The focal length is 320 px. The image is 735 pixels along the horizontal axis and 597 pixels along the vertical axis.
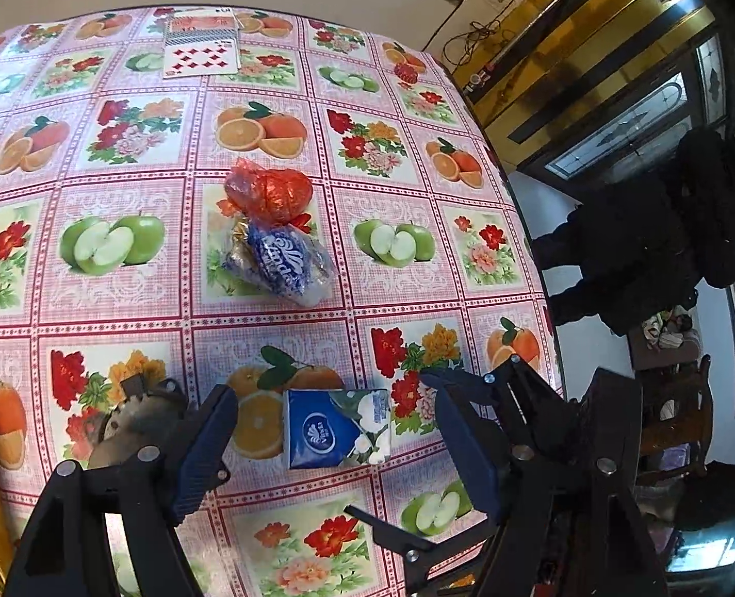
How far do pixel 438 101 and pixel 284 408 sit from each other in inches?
18.50

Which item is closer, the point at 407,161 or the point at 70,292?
the point at 70,292

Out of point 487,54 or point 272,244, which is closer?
point 272,244

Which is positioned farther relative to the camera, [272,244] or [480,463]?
[272,244]

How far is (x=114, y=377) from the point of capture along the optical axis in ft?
0.50

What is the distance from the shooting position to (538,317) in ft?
1.15

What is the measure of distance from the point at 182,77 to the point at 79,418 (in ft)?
1.11

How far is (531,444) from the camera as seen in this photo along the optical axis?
17.0cm

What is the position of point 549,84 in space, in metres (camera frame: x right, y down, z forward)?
(0.742, -0.833, 0.885)

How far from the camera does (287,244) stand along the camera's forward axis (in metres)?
0.21

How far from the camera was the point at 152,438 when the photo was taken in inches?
4.51

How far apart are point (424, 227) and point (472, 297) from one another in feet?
0.28

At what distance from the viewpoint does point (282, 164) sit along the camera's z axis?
0.854 ft

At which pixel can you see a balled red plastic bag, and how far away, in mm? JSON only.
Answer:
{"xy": [268, 193], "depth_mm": 213}

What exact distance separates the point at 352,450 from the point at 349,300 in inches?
4.54

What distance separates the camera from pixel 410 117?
1.228ft

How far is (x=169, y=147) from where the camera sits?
0.696 ft

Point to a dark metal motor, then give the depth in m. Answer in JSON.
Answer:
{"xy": [140, 420], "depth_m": 0.115}

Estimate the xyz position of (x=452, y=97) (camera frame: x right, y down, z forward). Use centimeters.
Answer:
(14.9, -33.1, 43.9)
